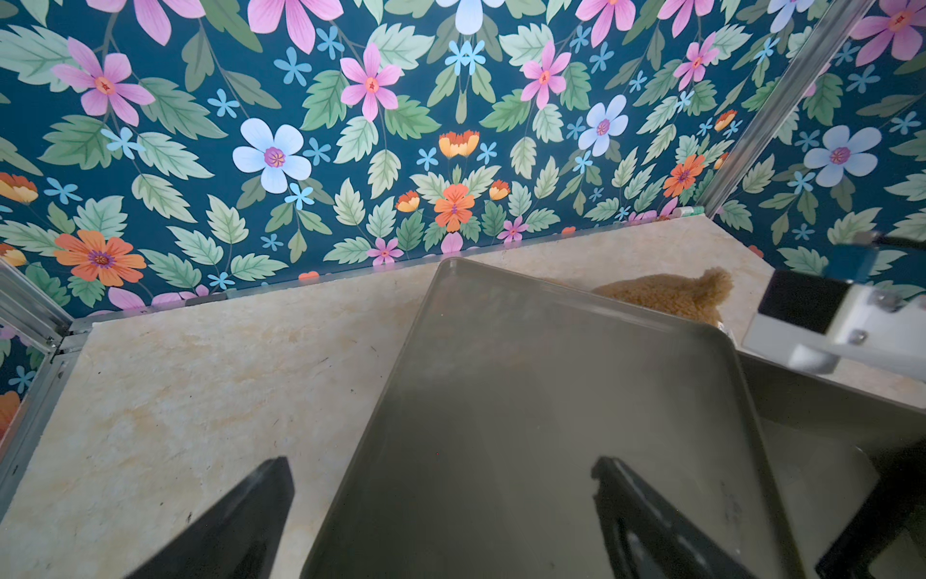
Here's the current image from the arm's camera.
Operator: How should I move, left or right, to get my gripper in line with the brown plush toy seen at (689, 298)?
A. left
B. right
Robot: B
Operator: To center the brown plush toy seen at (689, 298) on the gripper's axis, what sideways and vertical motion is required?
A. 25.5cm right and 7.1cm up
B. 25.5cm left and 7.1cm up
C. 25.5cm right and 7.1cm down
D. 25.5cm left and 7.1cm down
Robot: C
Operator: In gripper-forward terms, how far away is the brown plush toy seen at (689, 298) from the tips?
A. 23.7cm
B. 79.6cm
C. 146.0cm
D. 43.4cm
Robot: A
